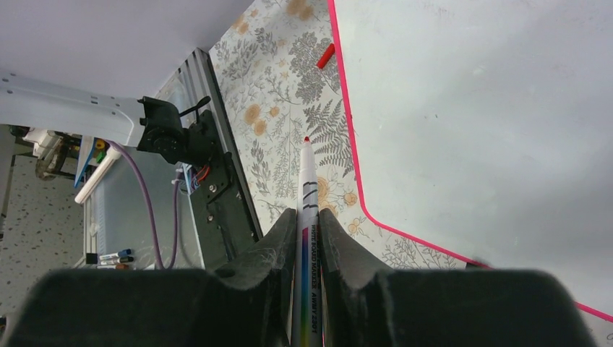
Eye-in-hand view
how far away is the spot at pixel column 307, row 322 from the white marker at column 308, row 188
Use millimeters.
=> 63 millimeters
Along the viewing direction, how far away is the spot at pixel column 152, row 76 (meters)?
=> 0.776 meters
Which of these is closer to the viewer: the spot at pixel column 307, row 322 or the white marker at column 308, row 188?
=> The spot at pixel column 307, row 322
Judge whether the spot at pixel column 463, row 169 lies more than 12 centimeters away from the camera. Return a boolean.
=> True
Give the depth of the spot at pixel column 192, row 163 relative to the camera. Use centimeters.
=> 57.8 centimeters
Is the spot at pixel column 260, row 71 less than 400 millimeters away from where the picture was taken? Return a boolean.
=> False
